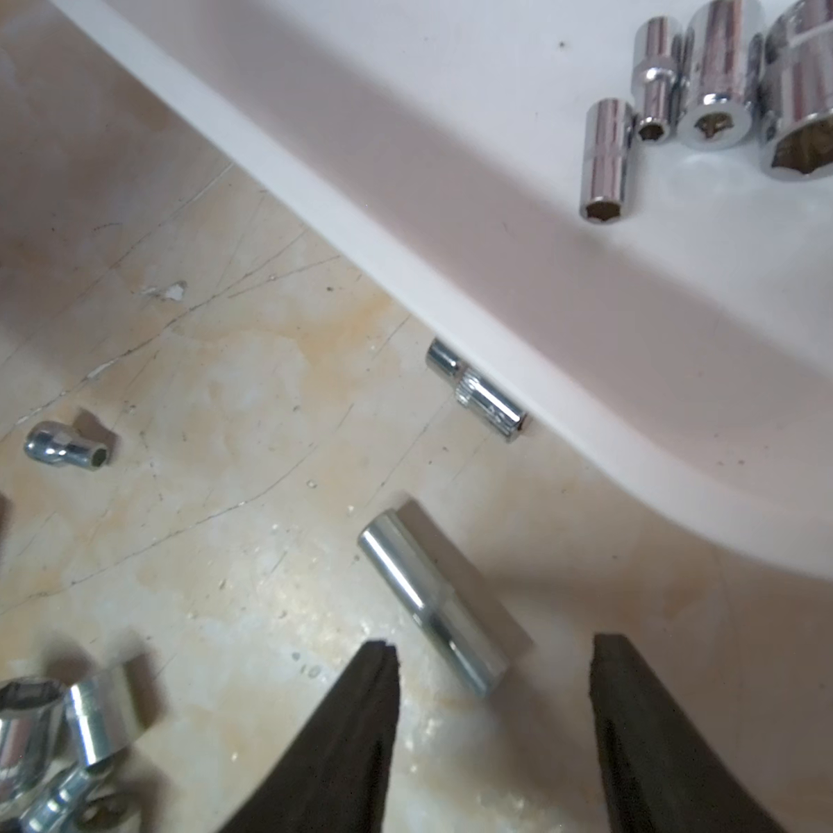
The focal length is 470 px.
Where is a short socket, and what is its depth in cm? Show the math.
Location: (722, 39)
Edges: (684, 71), (758, 77)
Apparent span = √((758 − 684)² + (77 − 71)²) = 74 px
Physical span ≈ 1.7 cm
Distance = focal length × physical span / apparent span = 470 × 1.7 / 74 = 10.8 cm
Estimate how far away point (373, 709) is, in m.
0.08
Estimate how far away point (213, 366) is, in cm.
14.0
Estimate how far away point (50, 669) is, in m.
0.14
